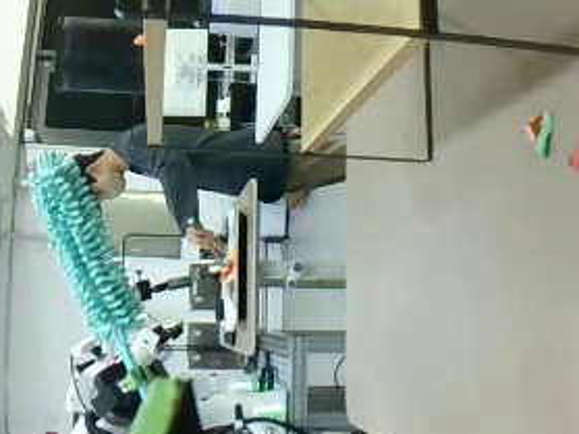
Question: Report the depth difference of the surface at column 57, row 121 with respect to the surface at column 478, row 198. Report lengths in centimeters. Return JSON.
Answer: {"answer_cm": 467.3}

Question: Report the depth difference of the surface at column 391, row 175 with respect to the surface at column 422, row 322. Report lengths in centimeters. Return JSON.
Answer: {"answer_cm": 13.6}

Question: Report the depth difference of the surface at column 233, row 42 with respect to the surface at column 451, row 370. Report lengths in centimeters. Return JSON.
Answer: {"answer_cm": 440.3}

Question: Give the depth of the surface at column 318, row 115 relative to the camera. Report lengths in centimeters. Return JSON.
Answer: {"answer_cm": 75.3}

Question: Estimate the true distance between the surface at column 478, row 198 and the surface at column 422, row 322. Report lengths in centimeters. Return JSON.
Answer: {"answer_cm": 20.7}

Question: In three-dimensional space, how far apart are the surface at column 233, row 42 and the surface at column 451, row 370? Report lengths in centimeters. Return JSON.
Answer: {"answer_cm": 465.2}

Question: How far is it from the surface at column 318, row 115 over to the surface at column 57, row 121? Report lengths in centimeters. Return JSON.
Answer: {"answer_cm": 503.4}

